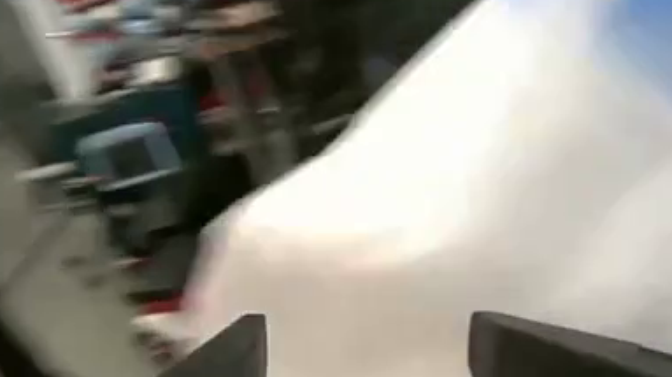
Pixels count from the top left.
[request] Please report the distance between the lens and the point at (x=21, y=107).
[reply] approximately 2.81 meters
[request] Please report the distance between the lens and the point at (x=202, y=69).
[reply] approximately 2.34 meters
[request] Please report the distance between the lens and the point at (x=172, y=16).
[reply] approximately 2.32 meters
[request] Please report the distance between the lens and the point at (x=50, y=291).
[reply] approximately 2.93 meters
[request] Please report the distance between the lens and the point at (x=190, y=192).
[reply] approximately 2.47 meters
